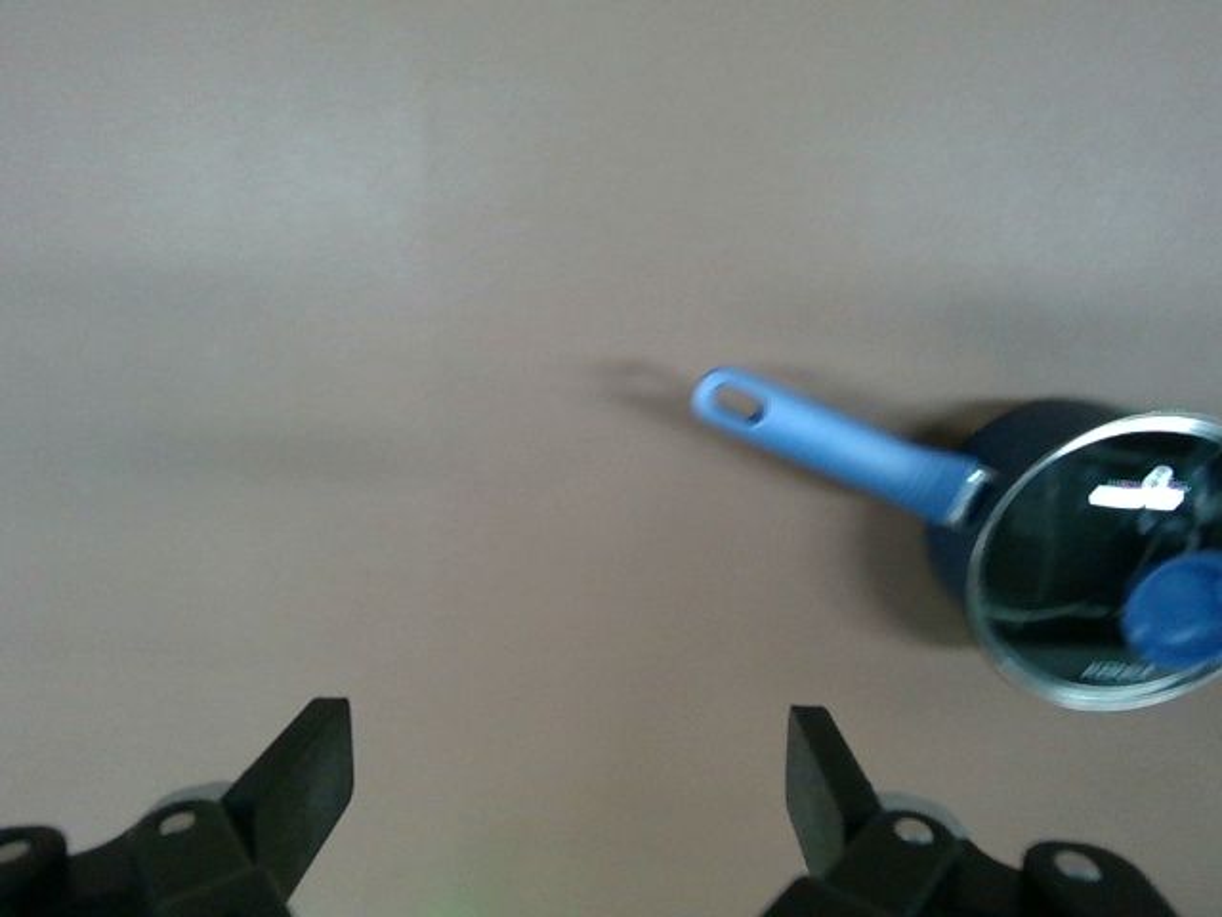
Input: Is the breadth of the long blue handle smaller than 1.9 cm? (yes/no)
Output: No
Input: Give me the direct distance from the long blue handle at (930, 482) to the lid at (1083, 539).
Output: 10.2 cm
